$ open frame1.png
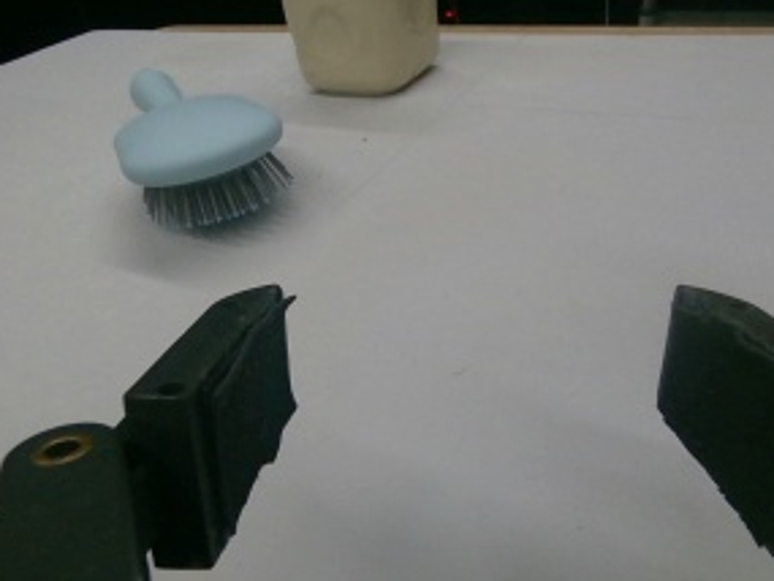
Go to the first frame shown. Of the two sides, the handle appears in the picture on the left.
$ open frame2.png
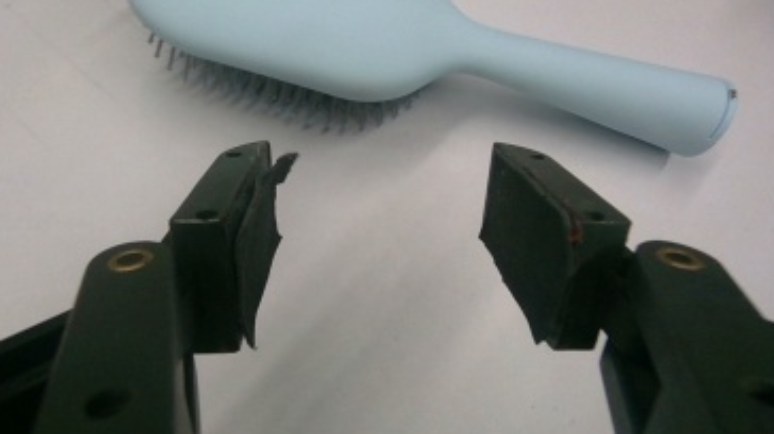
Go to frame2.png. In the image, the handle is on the right.
